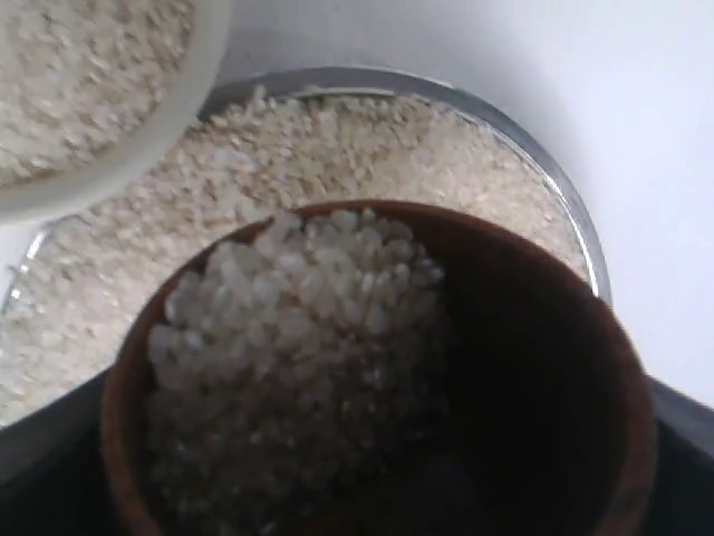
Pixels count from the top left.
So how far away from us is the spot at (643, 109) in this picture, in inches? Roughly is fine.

About 10 inches.

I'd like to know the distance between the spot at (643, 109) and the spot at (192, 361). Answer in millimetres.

Somewhere around 254 millimetres.

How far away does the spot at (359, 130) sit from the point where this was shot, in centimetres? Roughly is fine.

Estimated at 18 centimetres.

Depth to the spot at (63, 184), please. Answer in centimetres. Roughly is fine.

Estimated at 15 centimetres.

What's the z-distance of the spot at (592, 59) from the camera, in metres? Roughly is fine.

The camera is 0.25 metres from the spot at (592, 59).

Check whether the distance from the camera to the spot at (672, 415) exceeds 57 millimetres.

yes

